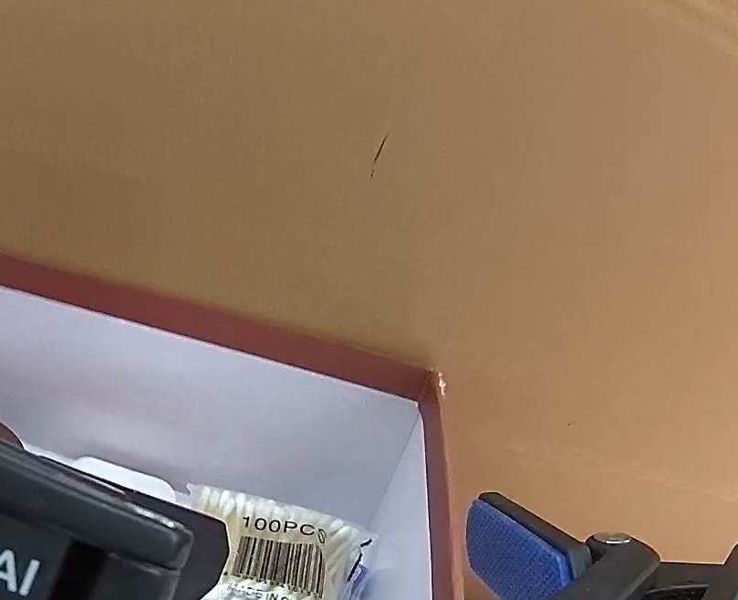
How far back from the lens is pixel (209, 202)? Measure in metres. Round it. 0.28 m
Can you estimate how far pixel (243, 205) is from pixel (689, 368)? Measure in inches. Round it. 9 in
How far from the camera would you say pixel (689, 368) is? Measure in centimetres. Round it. 31 cm
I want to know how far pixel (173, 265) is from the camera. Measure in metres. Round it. 0.29 m
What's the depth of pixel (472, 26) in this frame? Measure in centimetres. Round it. 26 cm
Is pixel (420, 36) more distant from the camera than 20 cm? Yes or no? yes
